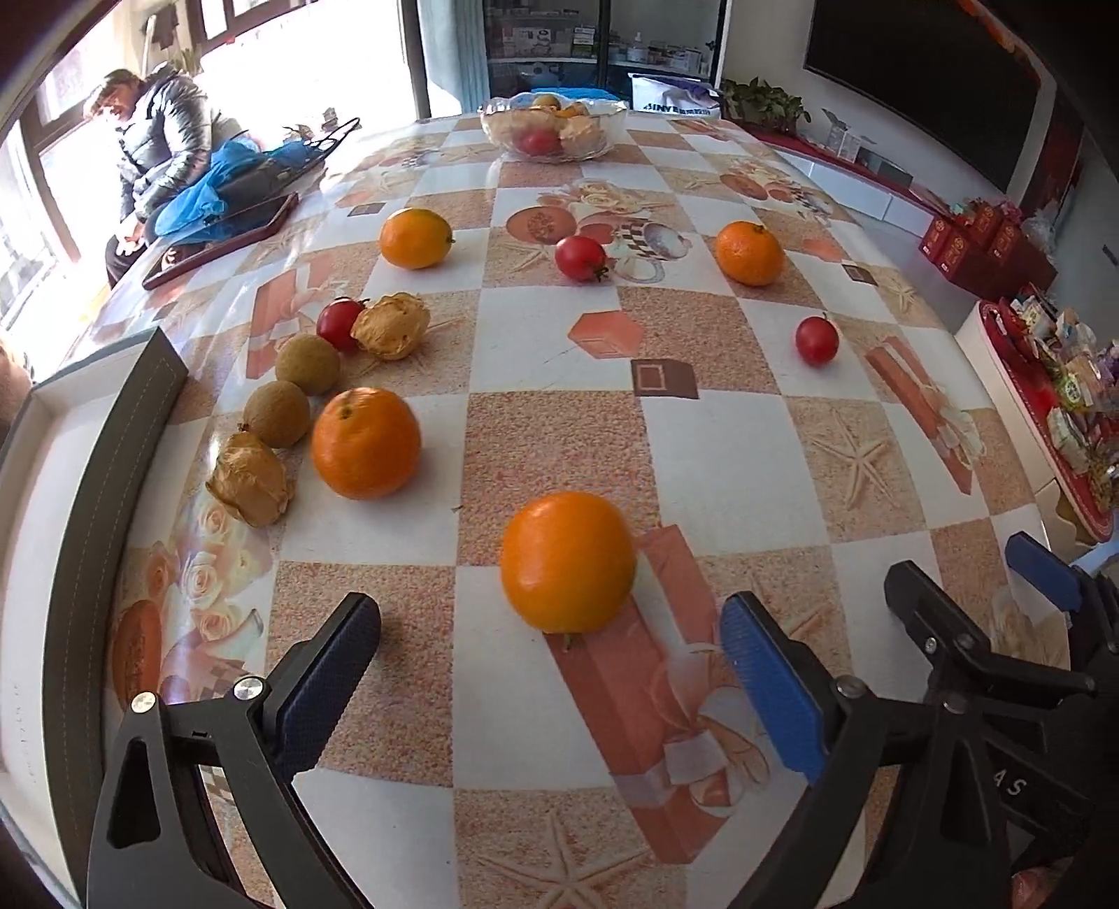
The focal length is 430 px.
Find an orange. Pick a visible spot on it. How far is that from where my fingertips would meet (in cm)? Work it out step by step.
Where the fingertips would meet: at (548, 589), depth ≈ 13.1 cm
Orange: at (567, 559), depth ≈ 9.6 cm
Ahead = object depth - fingertip depth = 9.6 - 13.1 = -3.5 cm
Right of the fingertips ≈ 0.4 cm
Down from the fingertips ≈ -1.6 cm
Straight-line distance = sqrt(ahead^2 + right^2 + down^2) = sqrt((-3.5)^2 + 0.4^2 + (-1.6)^2) = 3.9 cm
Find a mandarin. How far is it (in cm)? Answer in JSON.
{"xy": [748, 253], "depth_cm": 17.7}
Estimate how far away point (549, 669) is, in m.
0.11
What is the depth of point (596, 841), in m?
0.09
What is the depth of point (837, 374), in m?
0.17
